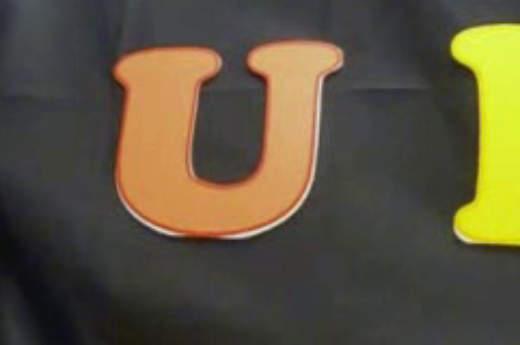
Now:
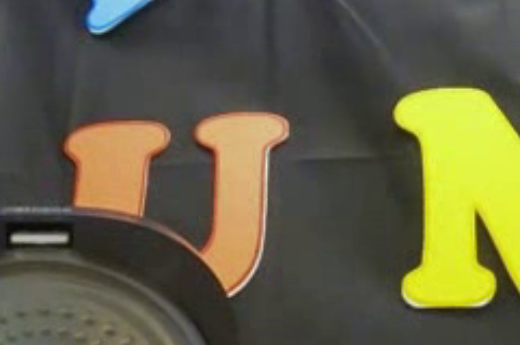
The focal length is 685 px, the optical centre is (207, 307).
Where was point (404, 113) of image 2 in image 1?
[461, 47]
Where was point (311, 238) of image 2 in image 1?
[363, 167]
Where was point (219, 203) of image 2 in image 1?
[269, 130]
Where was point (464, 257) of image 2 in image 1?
[519, 195]
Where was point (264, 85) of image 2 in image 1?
[318, 15]
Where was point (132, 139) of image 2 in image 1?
[183, 64]
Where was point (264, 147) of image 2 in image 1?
[317, 75]
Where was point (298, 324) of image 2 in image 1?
[347, 254]
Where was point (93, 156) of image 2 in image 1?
[143, 80]
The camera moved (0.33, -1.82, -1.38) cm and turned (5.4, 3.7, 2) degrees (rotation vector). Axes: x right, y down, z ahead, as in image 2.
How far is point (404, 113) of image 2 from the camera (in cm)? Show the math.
Match in image 1: (461, 47)
Lens distortion: too large to triangulate
Depth by eye ≈ 75.9 cm
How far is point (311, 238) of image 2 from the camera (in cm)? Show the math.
Match in image 1: (363, 167)
Lens distortion: too large to triangulate
Depth by eye ≈ 80.4 cm
